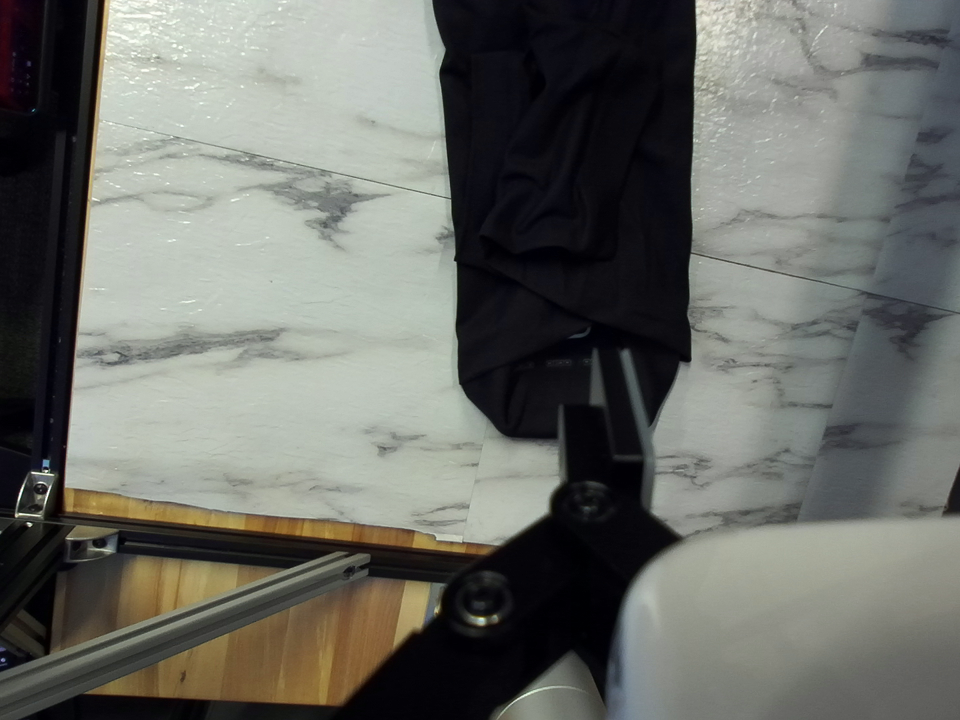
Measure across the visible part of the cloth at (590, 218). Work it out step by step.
Real size ≈ 18.6 cm
Endpoints: (453, 218), (690, 218)
Size in pixels = 690 - 453 = 237 px
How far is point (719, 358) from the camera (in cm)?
60.3
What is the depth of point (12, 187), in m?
1.172
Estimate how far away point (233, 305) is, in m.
0.518
